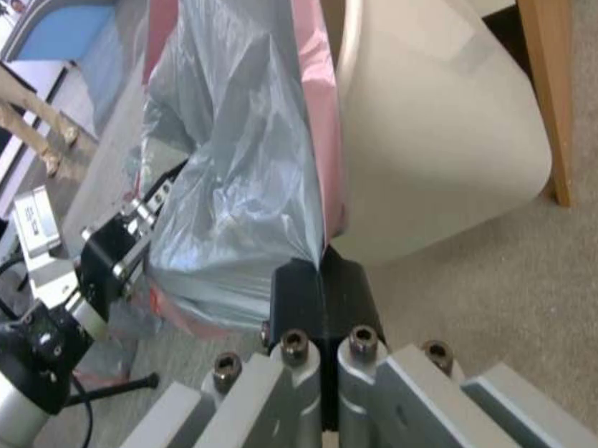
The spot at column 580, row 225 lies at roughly 19.3 inches from the camera.
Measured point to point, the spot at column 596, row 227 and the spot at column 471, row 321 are 7.3 inches apart.
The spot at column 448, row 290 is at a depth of 22.1 inches.
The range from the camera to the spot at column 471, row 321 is 20.5 inches.
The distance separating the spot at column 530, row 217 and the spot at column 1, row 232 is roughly 110.0 inches.
